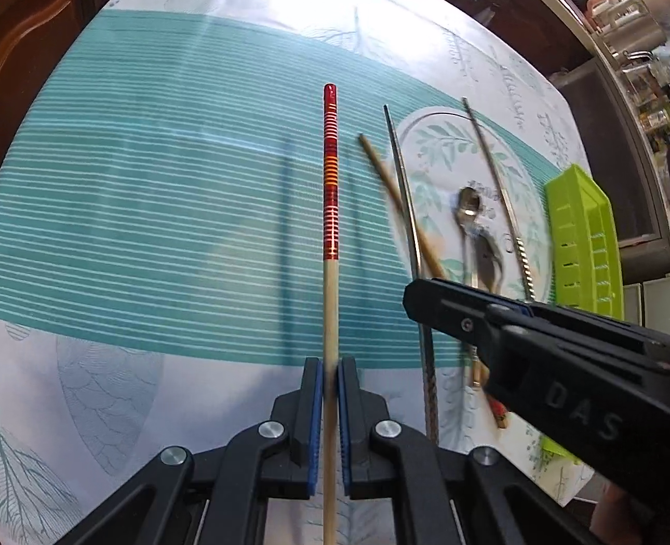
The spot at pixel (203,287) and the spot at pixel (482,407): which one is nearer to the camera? The spot at pixel (203,287).
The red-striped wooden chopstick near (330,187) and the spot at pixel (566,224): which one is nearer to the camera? The red-striped wooden chopstick near (330,187).
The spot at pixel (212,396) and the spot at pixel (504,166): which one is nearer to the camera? The spot at pixel (212,396).
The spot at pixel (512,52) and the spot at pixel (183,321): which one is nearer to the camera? The spot at pixel (183,321).
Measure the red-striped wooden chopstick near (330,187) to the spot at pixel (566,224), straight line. 26.7 centimeters.
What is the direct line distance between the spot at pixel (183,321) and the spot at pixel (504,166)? 29.0 centimeters.
